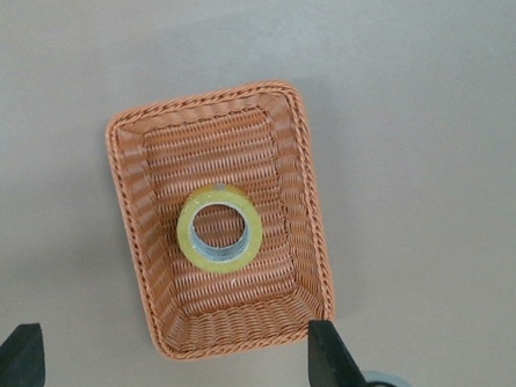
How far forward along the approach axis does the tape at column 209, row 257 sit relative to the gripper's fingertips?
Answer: 41.6 centimetres
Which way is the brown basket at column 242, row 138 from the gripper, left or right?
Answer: Right
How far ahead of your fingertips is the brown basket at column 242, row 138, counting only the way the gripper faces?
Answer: 44.0 centimetres
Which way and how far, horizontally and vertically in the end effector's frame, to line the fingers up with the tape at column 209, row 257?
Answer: 1.9 centimetres to the right, 10.9 centimetres down
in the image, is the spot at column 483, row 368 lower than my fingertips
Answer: Yes
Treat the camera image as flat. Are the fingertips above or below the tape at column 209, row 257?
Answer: Below
